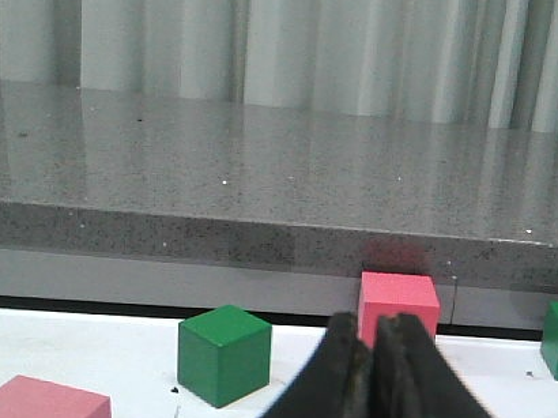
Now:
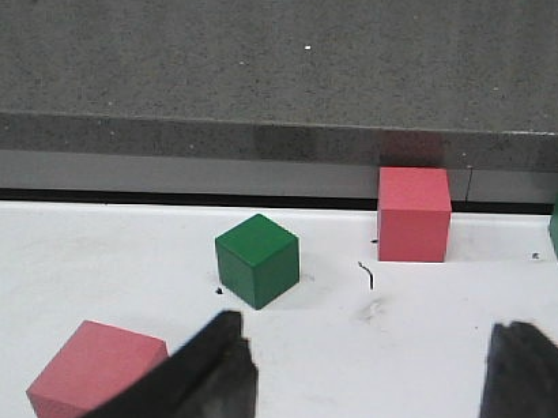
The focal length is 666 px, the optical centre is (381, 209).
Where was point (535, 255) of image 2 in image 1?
[529, 373]
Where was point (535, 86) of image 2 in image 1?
[516, 213]
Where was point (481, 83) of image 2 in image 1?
[462, 208]
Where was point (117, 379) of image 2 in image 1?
out of view
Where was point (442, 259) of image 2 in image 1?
hidden
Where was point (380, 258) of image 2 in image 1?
hidden
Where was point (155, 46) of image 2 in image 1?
[139, 168]
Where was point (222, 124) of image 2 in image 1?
[200, 220]
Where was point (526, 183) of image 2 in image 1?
[513, 301]
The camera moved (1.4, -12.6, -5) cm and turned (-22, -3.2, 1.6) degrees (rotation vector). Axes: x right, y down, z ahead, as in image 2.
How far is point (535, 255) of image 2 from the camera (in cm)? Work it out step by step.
Match in image 1: (529, 373)
Lens distortion: small
Without the rotation = (529, 373) rotated by (22, 3.2, -1.6) degrees = (567, 109)
Parallax in y = 109 - 255 = -146 px
Pixels from centre = 109 - 209 = -100 px
Depth = (focal length * move down - pixels from centre * move ahead) / parallax = (666 * (-12.6) - (-100) * (-5)) / (-146) = (-8391.6 - 500) / (-146) = -8891.6 / (-146) = 60.9 cm
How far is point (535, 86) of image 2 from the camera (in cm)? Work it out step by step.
Match in image 1: (516, 213)
Lens distortion: small
Without the rotation = (516, 213) rotated by (22, 3.2, -1.6) degrees = (564, -62)
Parallax in y = -62 - 86 = -148 px
Pixels from centre = -62 - 209 = -271 px
Depth = (focal length * move down - pixels from centre * move ahead) / parallax = (666 * (-12.6) - (-271) * (-5)) / (-148) = (-8391.6 - 1355) / (-148) = -9746.6 / (-148) = 65.9 cm
